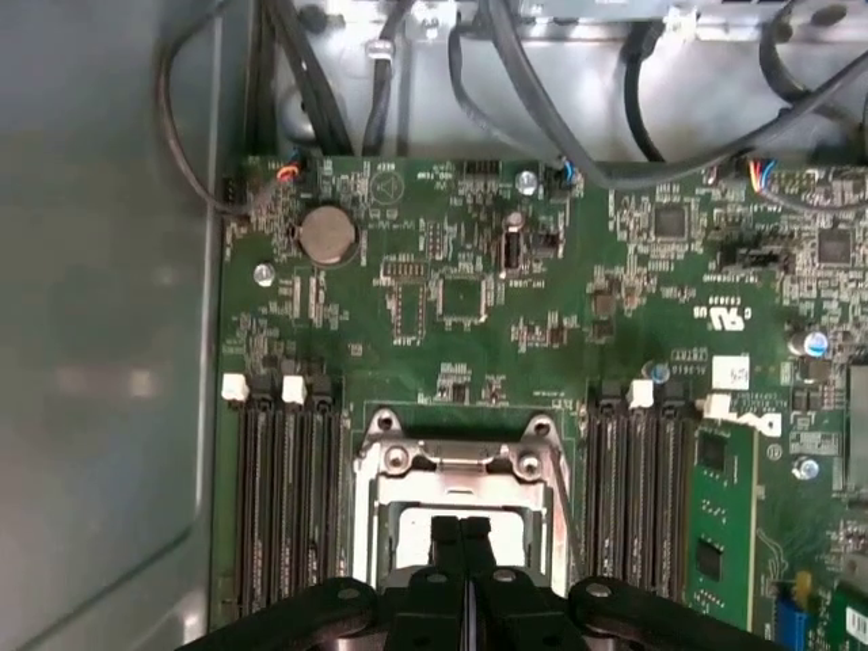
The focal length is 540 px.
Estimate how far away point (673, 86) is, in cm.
20.6
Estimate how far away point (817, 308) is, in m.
0.189
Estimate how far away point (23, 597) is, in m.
0.113
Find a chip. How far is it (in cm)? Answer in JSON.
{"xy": [833, 240], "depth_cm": 18.9}
